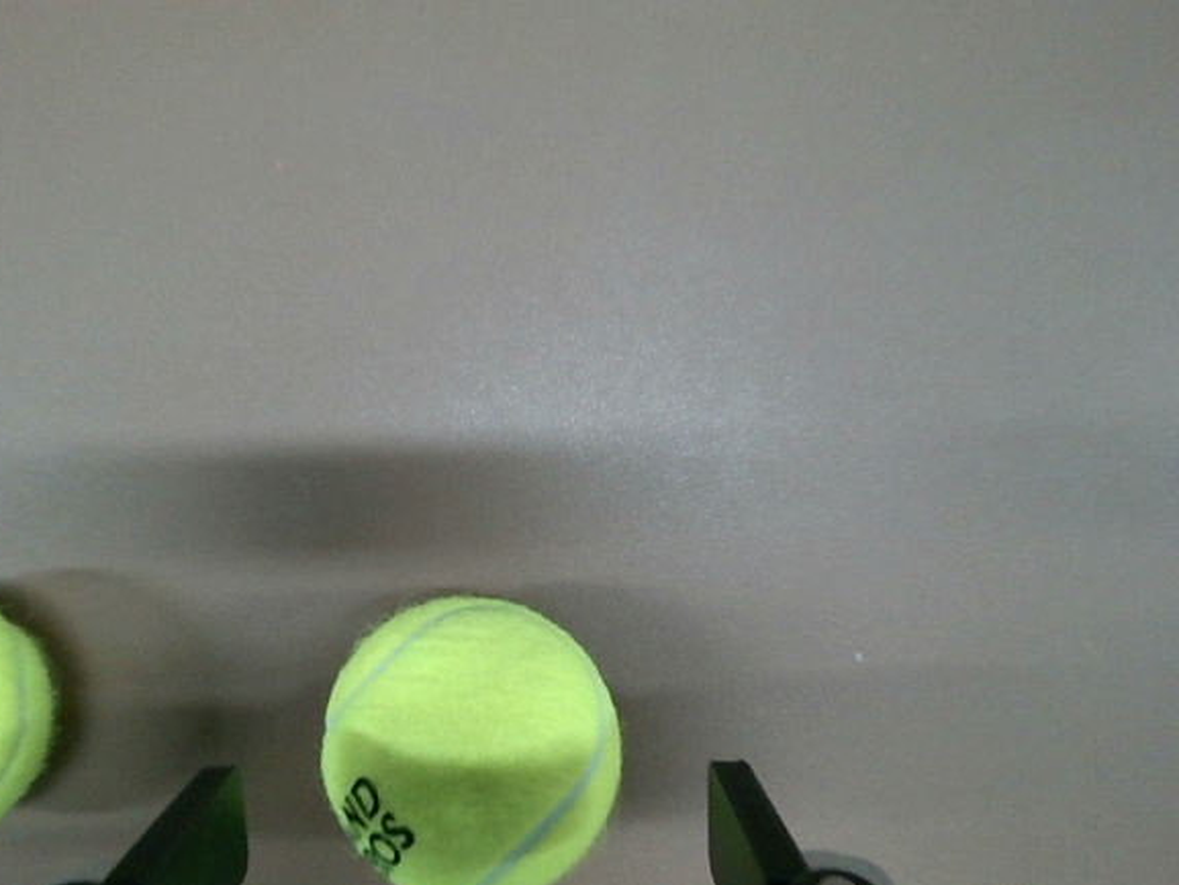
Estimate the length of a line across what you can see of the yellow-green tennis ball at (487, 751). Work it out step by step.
Physical span: about 6.5 cm
Endpoints: (323, 751), (620, 751)
Span in pixels = 620 - 323 = 297 px
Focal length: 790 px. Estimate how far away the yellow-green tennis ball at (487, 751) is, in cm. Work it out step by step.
Depth = focal length * physical span / span in pixels = 790 * 6.5 / 297 = 17.3 cm
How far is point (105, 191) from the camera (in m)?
0.207
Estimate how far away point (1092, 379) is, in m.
0.217
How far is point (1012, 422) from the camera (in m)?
0.217
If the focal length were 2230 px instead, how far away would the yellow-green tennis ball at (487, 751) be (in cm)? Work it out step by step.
Depth = focal length * physical span / span in pixels = 2230 * 6.5 / 297 = 48.8 cm
